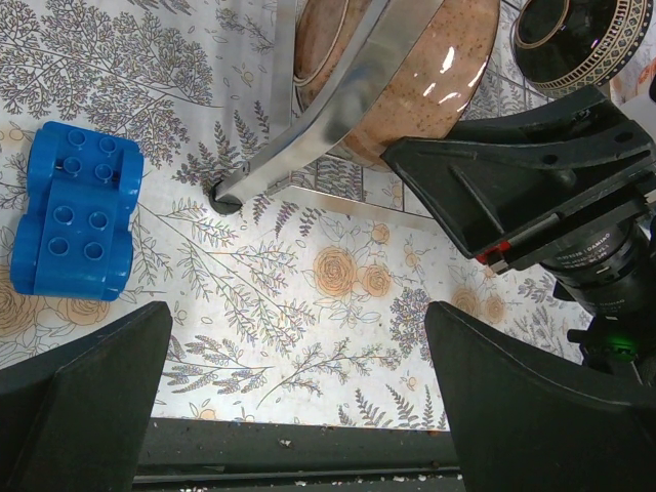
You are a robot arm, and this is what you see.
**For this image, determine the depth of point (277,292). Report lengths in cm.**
Depth: 31.2cm.

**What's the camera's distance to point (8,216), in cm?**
Maybe 23.1cm.

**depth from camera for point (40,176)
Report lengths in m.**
Its depth is about 0.218m.

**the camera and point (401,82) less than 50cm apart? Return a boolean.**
True

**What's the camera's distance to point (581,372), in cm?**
It's 8.7cm away.

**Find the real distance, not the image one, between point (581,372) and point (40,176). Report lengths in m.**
Roughly 0.244m in a straight line.

